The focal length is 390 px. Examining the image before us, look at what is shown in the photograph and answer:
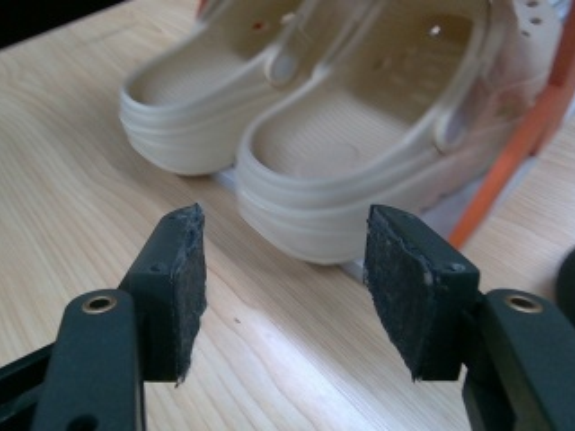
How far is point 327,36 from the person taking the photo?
0.761 ft

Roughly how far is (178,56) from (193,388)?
0.212 m

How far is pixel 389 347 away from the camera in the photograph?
19.2cm

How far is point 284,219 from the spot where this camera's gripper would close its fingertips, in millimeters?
70

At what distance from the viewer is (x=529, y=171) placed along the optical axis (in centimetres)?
26.4

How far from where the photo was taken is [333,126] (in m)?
0.233

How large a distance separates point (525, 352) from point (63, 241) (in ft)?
0.842

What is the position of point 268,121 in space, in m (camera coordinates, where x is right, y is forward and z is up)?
(-0.011, 0.210, 0.051)

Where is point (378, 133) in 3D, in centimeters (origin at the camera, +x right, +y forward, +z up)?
(5.2, 23.1, 4.7)

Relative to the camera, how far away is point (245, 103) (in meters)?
0.240

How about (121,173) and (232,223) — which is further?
(121,173)

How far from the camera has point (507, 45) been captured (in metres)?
0.187

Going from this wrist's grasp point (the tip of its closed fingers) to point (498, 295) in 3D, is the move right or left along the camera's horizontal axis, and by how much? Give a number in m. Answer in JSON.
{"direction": "right", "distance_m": 0.039}

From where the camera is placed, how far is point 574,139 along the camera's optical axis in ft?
0.929

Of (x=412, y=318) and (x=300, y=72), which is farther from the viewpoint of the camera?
(x=300, y=72)

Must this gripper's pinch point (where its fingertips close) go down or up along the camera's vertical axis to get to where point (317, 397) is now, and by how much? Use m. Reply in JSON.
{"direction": "down", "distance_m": 0.076}

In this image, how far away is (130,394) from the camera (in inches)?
1.93

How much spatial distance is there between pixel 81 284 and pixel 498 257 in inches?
9.31

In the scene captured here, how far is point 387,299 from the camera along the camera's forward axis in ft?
0.312

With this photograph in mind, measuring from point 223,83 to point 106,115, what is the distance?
16.2cm

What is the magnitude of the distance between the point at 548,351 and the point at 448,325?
18mm

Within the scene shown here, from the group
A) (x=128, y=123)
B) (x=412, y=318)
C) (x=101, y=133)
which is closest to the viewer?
(x=412, y=318)

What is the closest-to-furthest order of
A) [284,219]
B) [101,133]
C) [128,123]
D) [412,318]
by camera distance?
[412,318] < [284,219] < [128,123] < [101,133]

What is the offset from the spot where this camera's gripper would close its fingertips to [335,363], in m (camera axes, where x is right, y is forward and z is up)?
(0.023, 0.074, -0.064)

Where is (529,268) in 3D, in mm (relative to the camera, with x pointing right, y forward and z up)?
(127, 218, -28)

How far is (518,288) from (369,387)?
0.096 meters

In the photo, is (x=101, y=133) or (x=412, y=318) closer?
(x=412, y=318)
